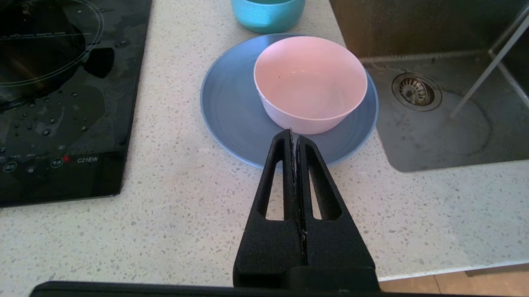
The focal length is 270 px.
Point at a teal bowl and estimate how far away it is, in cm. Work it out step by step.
Position in the image: (269, 17)
Edge pixels: (235, 16), (300, 16)
Span in pixels = 300 - 235 = 65 px
Real span: about 9.3 cm
Distance = focal length * real span / span in pixels = 270 * 9.3 / 65 = 38.6 cm
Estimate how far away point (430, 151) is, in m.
0.56
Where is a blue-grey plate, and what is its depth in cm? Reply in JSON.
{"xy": [241, 126], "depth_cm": 30.2}
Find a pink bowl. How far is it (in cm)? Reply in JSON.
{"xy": [309, 72], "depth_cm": 33.0}
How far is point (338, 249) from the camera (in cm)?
7.8
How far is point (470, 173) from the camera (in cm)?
29.0
